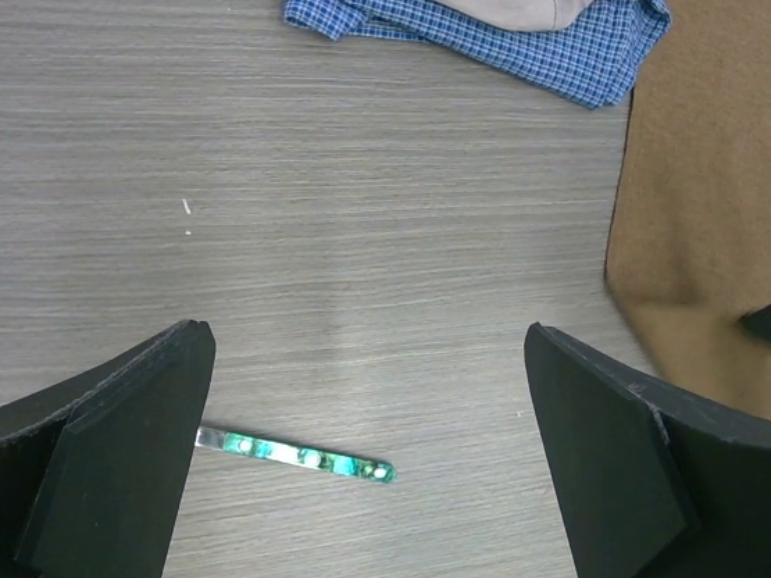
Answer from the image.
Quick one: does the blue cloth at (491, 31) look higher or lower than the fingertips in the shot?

Higher

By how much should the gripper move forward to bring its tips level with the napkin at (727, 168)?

~276 mm

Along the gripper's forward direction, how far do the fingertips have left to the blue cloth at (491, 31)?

~306 mm

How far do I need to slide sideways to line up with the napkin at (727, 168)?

302 mm to the right

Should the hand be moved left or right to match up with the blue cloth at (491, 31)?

Right

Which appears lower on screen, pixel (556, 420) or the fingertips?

Pixel (556, 420)

